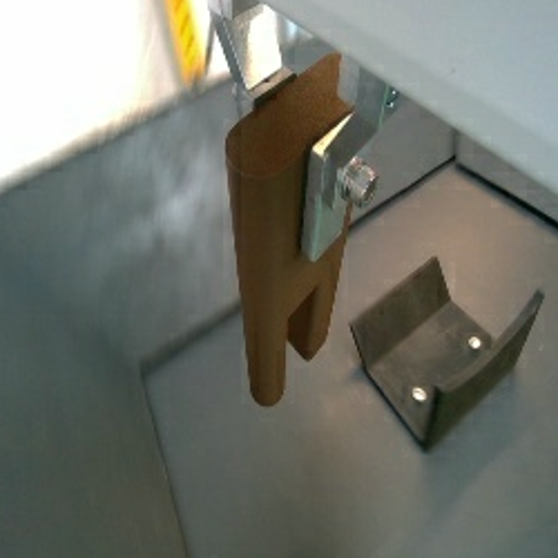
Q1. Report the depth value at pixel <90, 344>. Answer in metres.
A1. 0.365m

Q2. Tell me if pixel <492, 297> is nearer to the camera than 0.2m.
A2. nope

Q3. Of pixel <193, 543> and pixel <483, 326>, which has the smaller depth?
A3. pixel <193, 543>

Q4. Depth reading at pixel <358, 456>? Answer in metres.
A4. 0.314m

